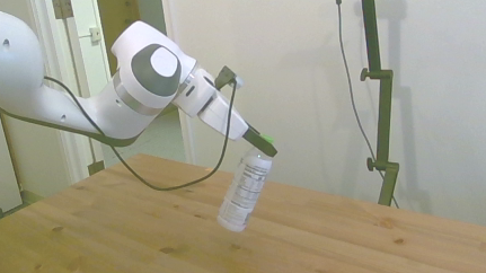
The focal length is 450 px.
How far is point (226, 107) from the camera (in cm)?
72.5
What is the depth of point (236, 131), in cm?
73.1
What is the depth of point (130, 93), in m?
0.677
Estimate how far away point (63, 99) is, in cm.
67.8
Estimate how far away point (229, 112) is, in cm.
72.5
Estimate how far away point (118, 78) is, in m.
0.690
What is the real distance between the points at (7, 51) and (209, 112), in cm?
32.9
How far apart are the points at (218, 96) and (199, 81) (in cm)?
4.6
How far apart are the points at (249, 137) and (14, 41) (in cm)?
44.2
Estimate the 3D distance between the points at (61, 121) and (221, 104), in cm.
24.9
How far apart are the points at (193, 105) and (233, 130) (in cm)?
7.8
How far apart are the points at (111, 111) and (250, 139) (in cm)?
26.1
